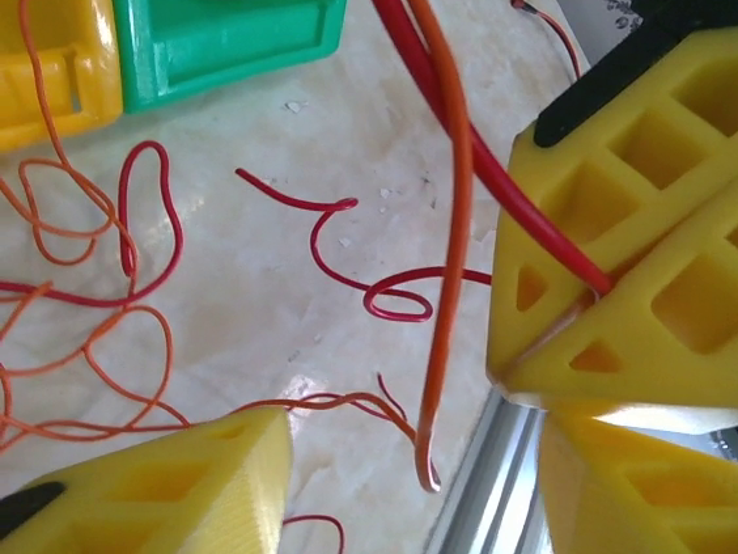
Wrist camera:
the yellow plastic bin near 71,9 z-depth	6.1in
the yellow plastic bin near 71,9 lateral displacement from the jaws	Left 4.1in
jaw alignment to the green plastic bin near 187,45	Left 3.3in / up 2.2in
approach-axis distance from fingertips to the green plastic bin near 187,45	5.2in
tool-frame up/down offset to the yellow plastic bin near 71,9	Up 2.7in
